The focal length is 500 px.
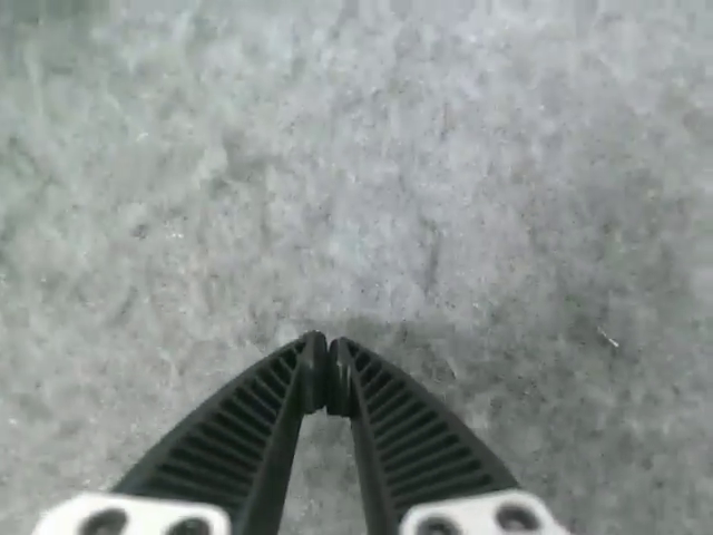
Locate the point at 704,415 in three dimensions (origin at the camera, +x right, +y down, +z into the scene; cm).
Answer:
(10.6, 4.6, 15.2)

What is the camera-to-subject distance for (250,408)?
0.10 metres

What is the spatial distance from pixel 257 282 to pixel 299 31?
82 millimetres

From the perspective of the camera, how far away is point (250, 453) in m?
0.09

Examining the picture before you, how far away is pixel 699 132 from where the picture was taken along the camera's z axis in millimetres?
162

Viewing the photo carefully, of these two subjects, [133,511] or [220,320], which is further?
[220,320]

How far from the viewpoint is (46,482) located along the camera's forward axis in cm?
14.9

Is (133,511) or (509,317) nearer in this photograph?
(133,511)

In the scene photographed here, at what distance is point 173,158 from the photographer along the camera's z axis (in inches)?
6.29

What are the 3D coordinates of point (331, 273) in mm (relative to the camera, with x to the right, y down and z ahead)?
(-6, 4, 156)

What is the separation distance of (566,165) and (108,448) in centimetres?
16.4

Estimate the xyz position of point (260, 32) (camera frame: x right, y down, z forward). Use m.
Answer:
(-0.029, -0.074, 0.165)

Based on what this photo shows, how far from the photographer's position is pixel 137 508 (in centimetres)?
7.2

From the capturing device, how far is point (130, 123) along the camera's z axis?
0.16 m

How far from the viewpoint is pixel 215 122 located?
16.1 cm

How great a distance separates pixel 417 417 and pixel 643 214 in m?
0.11

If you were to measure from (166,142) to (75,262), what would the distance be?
46 millimetres

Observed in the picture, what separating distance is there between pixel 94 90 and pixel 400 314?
0.395 ft

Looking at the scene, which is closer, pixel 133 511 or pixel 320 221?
pixel 133 511

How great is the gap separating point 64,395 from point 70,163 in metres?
0.07

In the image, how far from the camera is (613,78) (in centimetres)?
16.3
